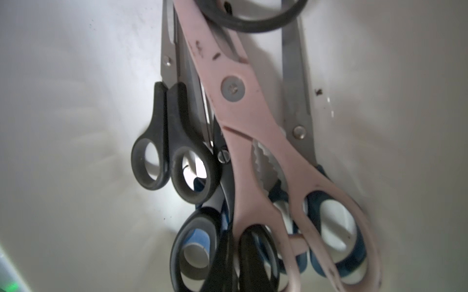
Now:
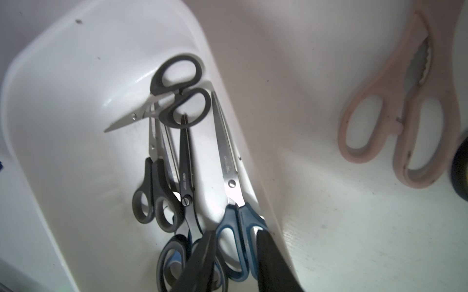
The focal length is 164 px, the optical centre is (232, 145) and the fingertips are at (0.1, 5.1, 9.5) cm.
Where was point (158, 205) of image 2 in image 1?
[177, 162]
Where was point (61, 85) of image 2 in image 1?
out of view
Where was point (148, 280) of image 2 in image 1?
[154, 268]
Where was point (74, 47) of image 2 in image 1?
out of view
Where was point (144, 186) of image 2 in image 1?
[152, 130]
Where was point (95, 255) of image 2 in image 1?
[69, 235]
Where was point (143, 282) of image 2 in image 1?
[149, 271]
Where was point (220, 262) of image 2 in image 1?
[274, 252]
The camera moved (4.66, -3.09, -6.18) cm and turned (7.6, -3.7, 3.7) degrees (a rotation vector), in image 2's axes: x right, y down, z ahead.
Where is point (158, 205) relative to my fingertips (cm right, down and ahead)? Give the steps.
Same point in image 1: (177, 162)
Lens distortion: small
Without the rotation = (177, 162) rotated by (-7.6, 3.7, -3.7) degrees = (189, 187)
Parallax in x = 189 - 158 = 31 px
Pixels from centre = 189 - 232 = -43 px
Depth = (focal length * move right - pixels from centre * move ahead) / parallax = (164 * 4.66 - (-43) * (-6.18)) / 31 = (764.24 - 265.74) / 31 = 498.5 / 31 = 16.1 cm
Right of the camera ~ -7.3 cm
Down from the camera ~ 5.6 cm
Offset = (right, down, depth) - fingertips = (-7.3, 5.6, 16.1) - (0.1, 5.1, 9.5) = (-7.4, 0.5, 6.6) cm
Between the fingers? no
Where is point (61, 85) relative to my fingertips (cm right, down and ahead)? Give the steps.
Same point in image 1: out of view, so can't triangulate
Depth ~ 13.1 cm
Right of the camera ~ -13.8 cm
Down from the camera ~ -4.5 cm
Offset = (right, down, depth) - fingertips = (-13.8, -4.5, 13.1) - (0.1, 5.1, 9.5) = (-13.9, -9.6, 3.6) cm
Between the fingers? no
